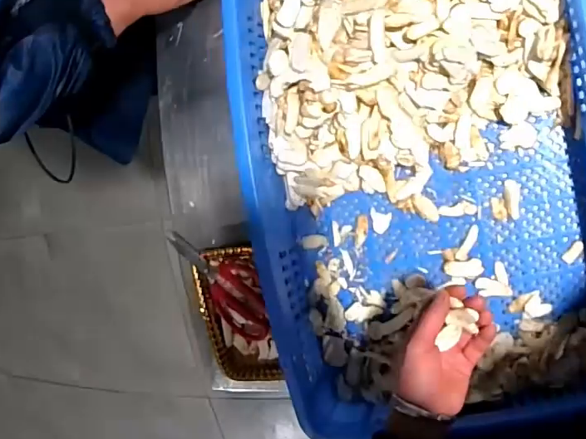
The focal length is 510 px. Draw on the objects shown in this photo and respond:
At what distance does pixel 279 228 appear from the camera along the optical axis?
0.618m

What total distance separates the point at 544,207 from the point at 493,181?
0.226 feet

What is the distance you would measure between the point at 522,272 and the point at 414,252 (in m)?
0.133

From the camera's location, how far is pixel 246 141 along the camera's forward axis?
567mm

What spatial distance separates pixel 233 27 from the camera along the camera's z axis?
0.556 meters

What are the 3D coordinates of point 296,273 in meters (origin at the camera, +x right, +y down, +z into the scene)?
(0.003, 0.066, 0.625)

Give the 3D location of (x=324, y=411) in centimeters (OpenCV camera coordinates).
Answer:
(2.5, 24.1, 61.4)

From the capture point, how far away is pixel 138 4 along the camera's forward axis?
21.59 inches

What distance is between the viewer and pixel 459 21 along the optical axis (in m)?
0.481

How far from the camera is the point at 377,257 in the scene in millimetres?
628

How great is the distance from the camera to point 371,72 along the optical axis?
52.5 cm

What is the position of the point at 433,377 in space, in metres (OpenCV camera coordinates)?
(0.114, 0.142, 0.425)

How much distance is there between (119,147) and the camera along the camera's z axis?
2.647 ft

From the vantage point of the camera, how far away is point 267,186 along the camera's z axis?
605mm
